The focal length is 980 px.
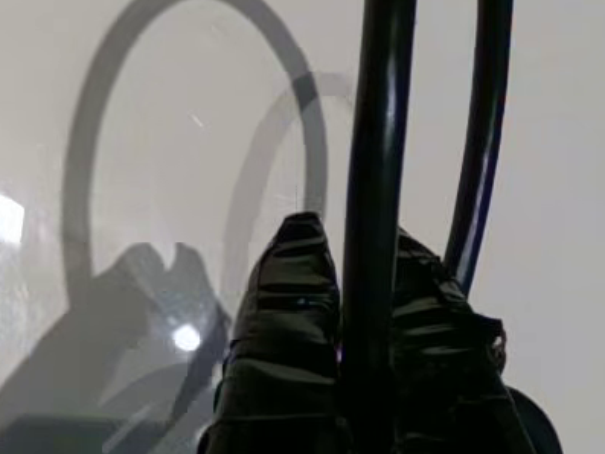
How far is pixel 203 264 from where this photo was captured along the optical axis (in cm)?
25.7

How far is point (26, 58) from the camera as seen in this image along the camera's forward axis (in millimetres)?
245

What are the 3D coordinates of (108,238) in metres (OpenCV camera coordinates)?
(-0.050, 0.003, 0.250)

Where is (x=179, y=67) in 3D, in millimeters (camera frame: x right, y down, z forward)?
(-32, -41, 256)

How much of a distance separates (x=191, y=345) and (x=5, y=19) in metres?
0.09

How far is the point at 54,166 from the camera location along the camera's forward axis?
0.810 ft

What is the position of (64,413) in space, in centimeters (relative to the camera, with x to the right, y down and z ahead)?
(-6.2, 4.8, 24.7)

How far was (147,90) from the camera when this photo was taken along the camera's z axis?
253 mm

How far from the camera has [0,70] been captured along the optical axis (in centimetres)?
24.3

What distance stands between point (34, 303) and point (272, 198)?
0.07 m

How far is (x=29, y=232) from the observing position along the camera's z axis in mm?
245

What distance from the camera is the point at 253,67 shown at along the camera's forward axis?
10.27 inches

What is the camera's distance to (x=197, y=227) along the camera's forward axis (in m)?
0.26

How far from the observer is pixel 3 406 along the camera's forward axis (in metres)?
0.24
